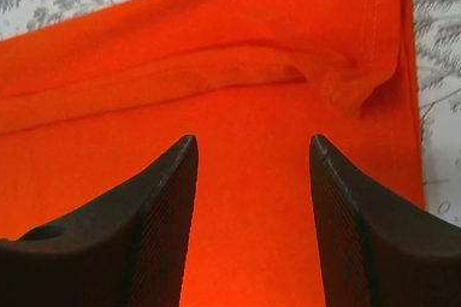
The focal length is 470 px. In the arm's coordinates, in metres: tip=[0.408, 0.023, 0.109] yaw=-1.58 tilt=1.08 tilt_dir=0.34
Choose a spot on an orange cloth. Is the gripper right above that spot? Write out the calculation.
Orange cloth: at (252, 58)
Where the gripper would land: (358, 141)
Offset right in the image ≈ -0.050 m
Offset up in the image ≈ 0.043 m
Image right, in the arm's axes = (cos(yaw), sin(yaw)) = (cos(-1.58), sin(-1.58)) = (-0.009, -1.000)
Image up, in the arm's axes = (-sin(yaw), cos(yaw)) = (1.000, -0.009)
Move = offset right × image right + offset up × image up = -0.050 × (-0.009, -1.000) + 0.043 × (1.000, -0.009) = (0.043, 0.050) m
New position = tip + move = (0.408, 0.023) + (0.043, 0.050) = (0.451, 0.073) m
Length of the move = √(0.043² + 0.050²) = 0.066 m
Lined up (within 0.02 m)? 0.066 ≥ 0.02, so no
